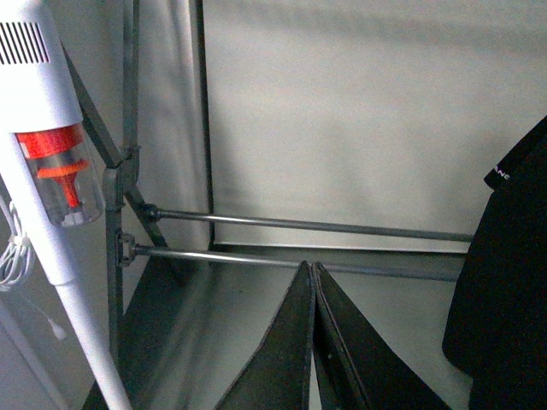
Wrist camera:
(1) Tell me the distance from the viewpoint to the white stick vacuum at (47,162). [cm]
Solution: Measured from the camera, the white stick vacuum at (47,162) is 49 centimetres away.
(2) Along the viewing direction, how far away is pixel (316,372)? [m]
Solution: The camera sees pixel (316,372) at a depth of 0.09 metres.
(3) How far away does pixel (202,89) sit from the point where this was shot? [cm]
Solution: Pixel (202,89) has a depth from the camera of 121 centimetres.
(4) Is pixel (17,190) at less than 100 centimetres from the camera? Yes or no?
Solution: yes
